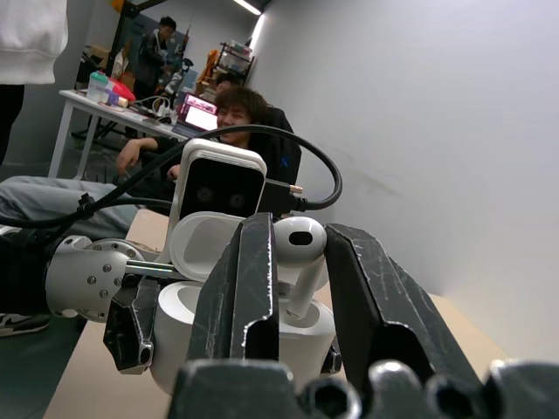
Can you tell how far the earbud located at <299, 248> is from the camera?

about 9.5 cm

What depth does the camera see pixel <303, 254> at?

about 9.5 cm

Let me know how far beyond pixel <407, 398> pixel <137, 315> sits along the viewing direction.

about 8.5 cm

Judging by depth only, is pixel <29, 255> nearer to the viewer than pixel <189, 253>?

no

Which of pixel <162, 329> and pixel <390, 394> is at the greater distance from the camera?

pixel <162, 329>

From pixel <189, 253>, how far is the earbud located at <299, 248>?

about 8.8 cm

